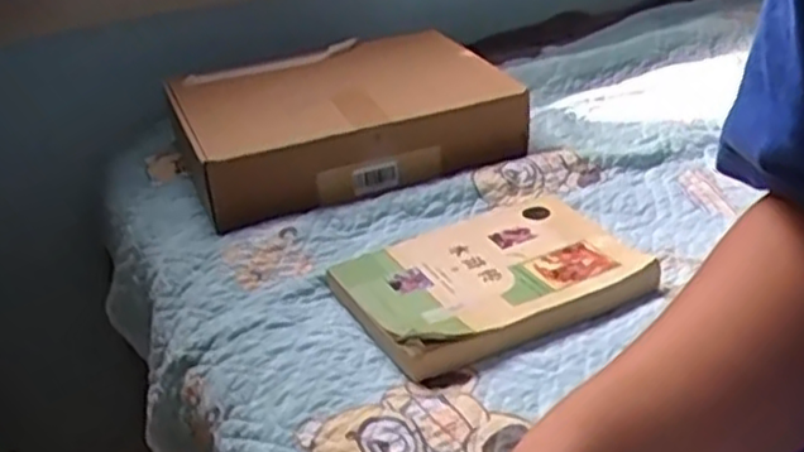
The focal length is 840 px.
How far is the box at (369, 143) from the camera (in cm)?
98.0
